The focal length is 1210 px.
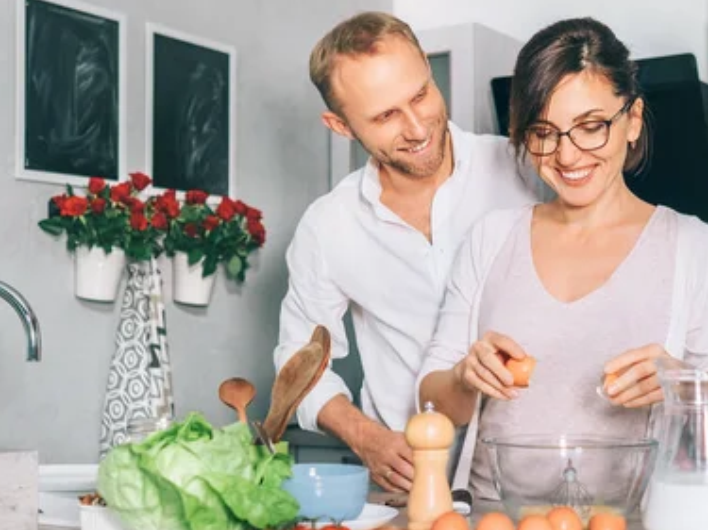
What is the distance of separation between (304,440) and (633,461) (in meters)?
1.92

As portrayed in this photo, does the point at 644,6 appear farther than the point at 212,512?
Yes

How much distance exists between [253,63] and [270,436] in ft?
6.58

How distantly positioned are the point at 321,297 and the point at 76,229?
61 cm

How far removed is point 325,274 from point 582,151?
811 mm

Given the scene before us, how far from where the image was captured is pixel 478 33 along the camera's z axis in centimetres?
333

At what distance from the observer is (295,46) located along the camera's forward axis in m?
3.48

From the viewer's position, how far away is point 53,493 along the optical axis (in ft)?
6.16

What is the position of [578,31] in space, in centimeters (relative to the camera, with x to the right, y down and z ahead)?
(33, -34, 176)

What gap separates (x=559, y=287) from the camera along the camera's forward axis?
180 cm

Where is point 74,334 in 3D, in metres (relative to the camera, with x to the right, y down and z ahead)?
(-0.63, 0.16, 2.75)

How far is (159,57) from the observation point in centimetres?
300

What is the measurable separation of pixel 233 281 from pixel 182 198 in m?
0.30

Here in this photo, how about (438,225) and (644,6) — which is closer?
(438,225)

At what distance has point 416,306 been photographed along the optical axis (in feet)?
7.80

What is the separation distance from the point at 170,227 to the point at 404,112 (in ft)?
2.99

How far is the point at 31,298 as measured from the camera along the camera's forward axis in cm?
264

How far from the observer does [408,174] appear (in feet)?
7.40

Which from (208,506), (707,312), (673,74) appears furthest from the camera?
(673,74)

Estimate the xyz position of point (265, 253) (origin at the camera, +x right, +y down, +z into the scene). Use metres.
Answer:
(-0.24, -0.03, 3.34)

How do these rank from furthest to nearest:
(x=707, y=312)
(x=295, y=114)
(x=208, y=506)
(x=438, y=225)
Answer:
(x=295, y=114), (x=438, y=225), (x=707, y=312), (x=208, y=506)

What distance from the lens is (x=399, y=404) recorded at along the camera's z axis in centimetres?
249

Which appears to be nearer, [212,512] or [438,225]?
[212,512]
